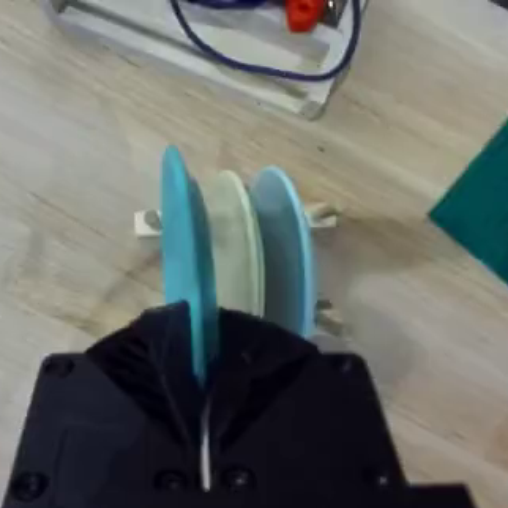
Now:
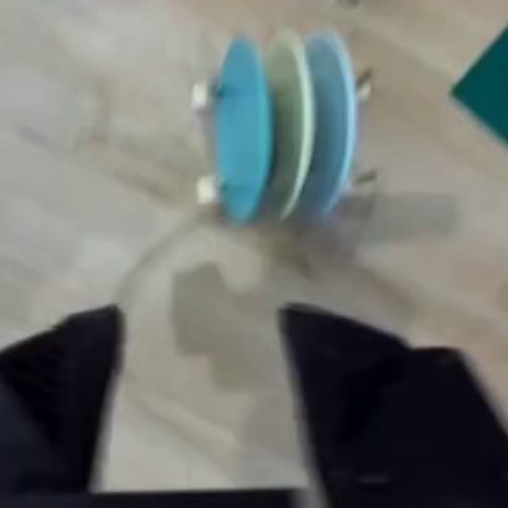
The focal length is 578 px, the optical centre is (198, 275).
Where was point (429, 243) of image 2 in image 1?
[411, 386]
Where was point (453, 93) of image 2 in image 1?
[432, 215]
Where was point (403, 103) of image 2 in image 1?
[376, 229]
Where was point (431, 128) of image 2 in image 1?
[408, 256]
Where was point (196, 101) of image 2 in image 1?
[140, 232]
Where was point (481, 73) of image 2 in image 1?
[462, 196]
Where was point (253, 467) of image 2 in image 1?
out of view
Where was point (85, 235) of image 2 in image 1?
[15, 382]
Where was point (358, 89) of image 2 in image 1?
[325, 216]
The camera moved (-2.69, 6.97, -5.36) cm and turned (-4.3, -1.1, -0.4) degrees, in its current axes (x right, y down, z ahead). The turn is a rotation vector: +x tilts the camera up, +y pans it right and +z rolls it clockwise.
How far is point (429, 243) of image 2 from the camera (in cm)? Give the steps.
Match in image 1: (411, 386)
Lens distortion: small
With the camera's turn undone = (411, 386) rotated by (4.3, 1.1, 0.4) degrees = (421, 344)
Shift in y = 344 − 243 = 101 px
Pixels from centre = 344 − 275 = 69 px
Depth = (focal length × move down − pixels from centre × move ahead) ÷ shift = (578 × 6.97 − 69 × (-5.36)) ÷ 101 = (4028.66 − (-369.84)) ÷ 101 = 4398.5 ÷ 101 = 43.5 cm
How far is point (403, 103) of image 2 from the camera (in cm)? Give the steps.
Match in image 1: (376, 229)
Lens distortion: small
With the camera's turn undone = (376, 229) rotated by (4.3, 1.1, 0.4) degrees = (390, 186)
Shift in y = 186 − 103 = 83 px
Pixels from centre = 186 − 275 = -89 px
Depth = (focal length × move down − pixels from centre × move ahead) ÷ shift = (578 × 6.97 − (-89) × (-5.36)) ÷ 83 = (4028.66 − 477.04) ÷ 83 = 3551.62 ÷ 83 = 42.8 cm
